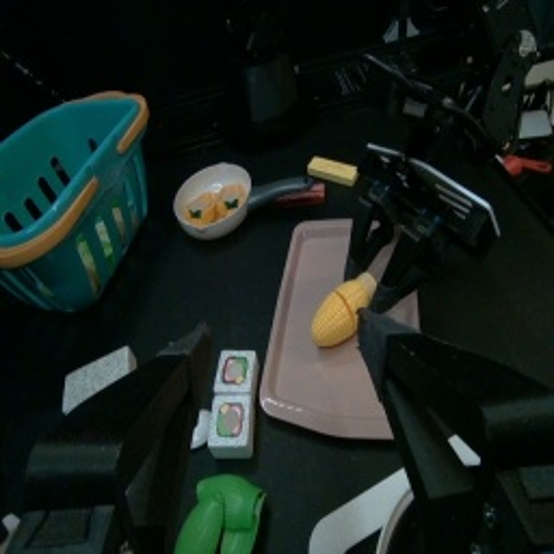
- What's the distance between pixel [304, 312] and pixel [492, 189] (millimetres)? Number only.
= 280
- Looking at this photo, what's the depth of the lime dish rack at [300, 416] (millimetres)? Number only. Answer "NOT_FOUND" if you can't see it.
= NOT_FOUND
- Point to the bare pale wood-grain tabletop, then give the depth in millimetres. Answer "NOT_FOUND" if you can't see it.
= NOT_FOUND
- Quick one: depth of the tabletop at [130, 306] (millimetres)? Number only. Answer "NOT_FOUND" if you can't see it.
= 434
